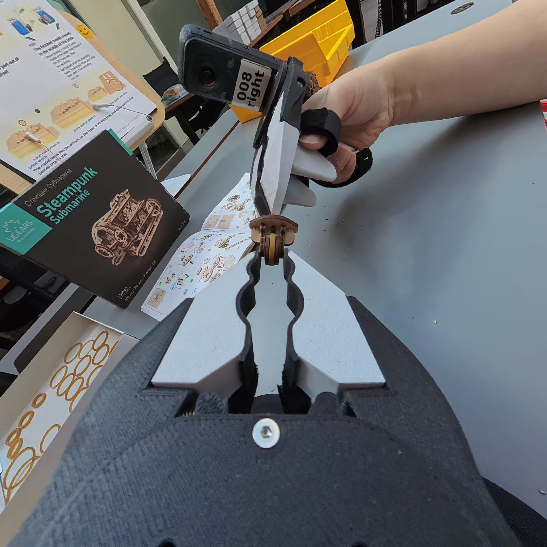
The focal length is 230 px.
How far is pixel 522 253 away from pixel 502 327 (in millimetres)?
59

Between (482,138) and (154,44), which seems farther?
(154,44)

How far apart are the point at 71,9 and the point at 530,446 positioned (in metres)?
5.790

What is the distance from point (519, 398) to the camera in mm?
119

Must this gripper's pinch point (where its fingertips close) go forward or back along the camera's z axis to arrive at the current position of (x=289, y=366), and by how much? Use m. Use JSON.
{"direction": "back", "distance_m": 0.076}

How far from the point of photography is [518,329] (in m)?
0.136

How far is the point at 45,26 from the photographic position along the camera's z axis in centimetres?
40.1

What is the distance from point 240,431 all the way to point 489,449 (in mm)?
141

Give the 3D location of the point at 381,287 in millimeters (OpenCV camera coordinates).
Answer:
(89, 12, 189)

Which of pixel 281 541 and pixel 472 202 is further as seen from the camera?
pixel 472 202

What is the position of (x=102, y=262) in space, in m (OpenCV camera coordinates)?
(-0.238, -0.015, 0.320)

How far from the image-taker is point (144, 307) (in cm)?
32.5

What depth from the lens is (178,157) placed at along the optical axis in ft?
14.209

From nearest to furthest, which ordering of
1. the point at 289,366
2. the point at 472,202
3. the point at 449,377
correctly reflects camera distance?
the point at 289,366
the point at 449,377
the point at 472,202

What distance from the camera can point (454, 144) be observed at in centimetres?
24.5

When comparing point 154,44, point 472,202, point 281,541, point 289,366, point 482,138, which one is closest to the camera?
point 281,541

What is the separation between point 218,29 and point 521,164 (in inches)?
141.94

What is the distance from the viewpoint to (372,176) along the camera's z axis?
0.275 metres

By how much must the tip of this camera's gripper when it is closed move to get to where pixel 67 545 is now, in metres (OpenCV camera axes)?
(-0.033, 0.058, -0.116)

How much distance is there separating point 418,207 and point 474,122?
135 mm

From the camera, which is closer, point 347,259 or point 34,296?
point 347,259

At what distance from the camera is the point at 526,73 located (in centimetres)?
19.9

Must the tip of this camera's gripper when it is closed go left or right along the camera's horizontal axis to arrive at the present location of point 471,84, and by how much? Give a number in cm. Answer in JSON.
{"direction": "right", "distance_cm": 18.0}

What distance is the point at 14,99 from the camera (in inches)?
14.50

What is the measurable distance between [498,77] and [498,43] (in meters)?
0.025

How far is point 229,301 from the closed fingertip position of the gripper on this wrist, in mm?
67

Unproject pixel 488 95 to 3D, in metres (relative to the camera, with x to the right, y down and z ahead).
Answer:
(0.200, -0.166, 0.214)
